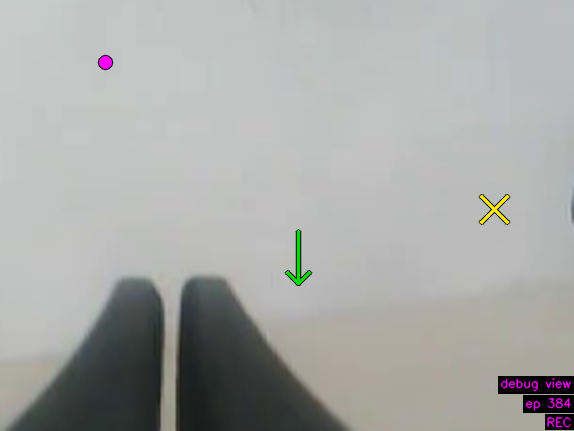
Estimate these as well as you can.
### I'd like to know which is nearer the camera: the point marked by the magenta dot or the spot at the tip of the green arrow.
the point marked by the magenta dot

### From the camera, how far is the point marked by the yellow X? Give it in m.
roughly 0.830 metres

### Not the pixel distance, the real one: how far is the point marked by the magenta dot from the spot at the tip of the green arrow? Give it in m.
roughly 0.266 metres

